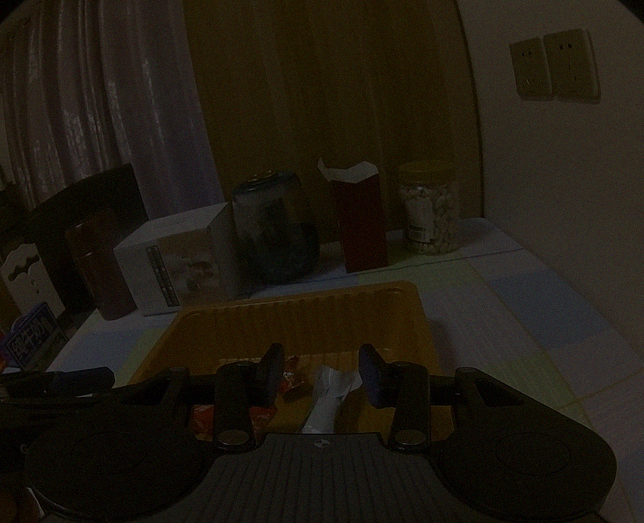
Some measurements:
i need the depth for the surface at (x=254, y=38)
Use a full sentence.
From the lens, the surface at (x=254, y=38) is about 389 millimetres away.
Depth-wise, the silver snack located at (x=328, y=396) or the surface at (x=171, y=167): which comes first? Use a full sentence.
Depth-wise, of the silver snack located at (x=328, y=396) and the surface at (x=171, y=167), the nearer is the silver snack located at (x=328, y=396).
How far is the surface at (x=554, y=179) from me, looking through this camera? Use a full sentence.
The camera is separated from the surface at (x=554, y=179) by 308 millimetres.
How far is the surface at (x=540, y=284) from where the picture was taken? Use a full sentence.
The camera sees the surface at (x=540, y=284) at a depth of 331 millimetres.
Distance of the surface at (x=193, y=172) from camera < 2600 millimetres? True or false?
true
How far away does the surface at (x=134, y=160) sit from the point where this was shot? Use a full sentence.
In this image, the depth of the surface at (x=134, y=160) is roughly 1246 millimetres.
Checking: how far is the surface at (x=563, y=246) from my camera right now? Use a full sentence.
Looking through the camera, the surface at (x=563, y=246) is about 318 millimetres away.
